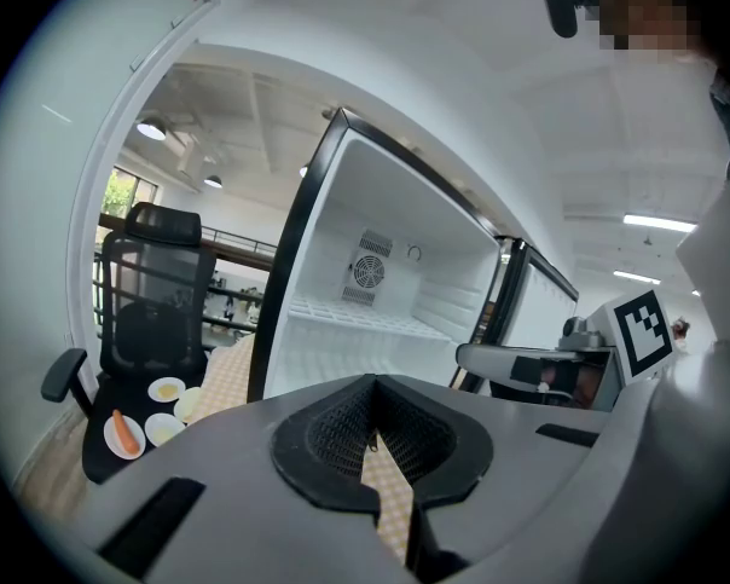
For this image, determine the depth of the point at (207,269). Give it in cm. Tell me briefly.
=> The distance between the lens and the point at (207,269) is 66.0 centimetres.
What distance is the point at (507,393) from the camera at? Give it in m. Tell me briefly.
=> The camera sees the point at (507,393) at a depth of 0.136 metres.
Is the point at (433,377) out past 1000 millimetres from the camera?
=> No
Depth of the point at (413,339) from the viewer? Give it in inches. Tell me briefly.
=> The point at (413,339) has a depth from the camera of 19.5 inches.
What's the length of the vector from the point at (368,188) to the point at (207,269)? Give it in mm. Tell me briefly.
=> Taking depth into account, the point at (368,188) and the point at (207,269) are 797 millimetres apart.
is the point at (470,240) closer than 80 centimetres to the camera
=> Yes
